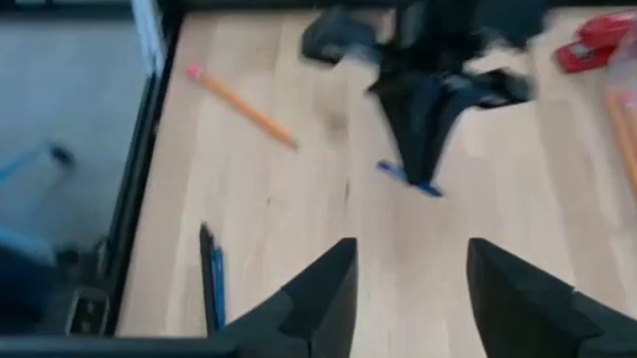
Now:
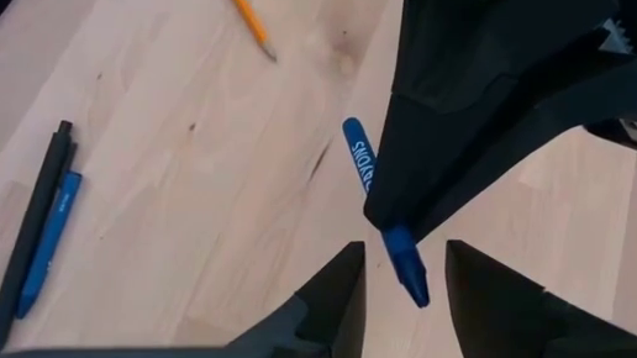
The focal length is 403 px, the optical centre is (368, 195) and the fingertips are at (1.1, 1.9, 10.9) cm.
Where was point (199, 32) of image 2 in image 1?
[251, 149]
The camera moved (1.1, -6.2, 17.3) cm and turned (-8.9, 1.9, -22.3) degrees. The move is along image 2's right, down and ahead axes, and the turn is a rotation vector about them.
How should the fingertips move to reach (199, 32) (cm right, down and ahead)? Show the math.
Match in image 1: (251, 149)
Lens distortion: small
Without the rotation = (251, 149) rotated by (8.9, -1.9, 22.3) degrees = (272, 38)
Parallax in x = 272 - 199 = 73 px
Pixels from centre = 272 - 368 = -96 px
Depth = (focal length * move right - pixels from centre * move ahead) / parallax = (403 * 1.1 - (-96) * 17.3) / 73 = (443.3 - (-1660.8)) / 73 = 2104.1 / 73 = 28.8 cm
Right of the camera = (x - centre x) * depth / focal length = (199 - 368) * 28.8 / 403 = -12.1 cm
Down from the camera = (y - centre y) * depth / focal length = (32 - 195) * 28.8 / 403 = -11.6 cm
From the fingertips = (right, down, depth) - fingertips = (-12.1, -11.6, 28.8) - (1.1, 1.9, 10.9) = (-13.2, -13.5, 17.9) cm
If I closed now, would that point be between the fingertips? no
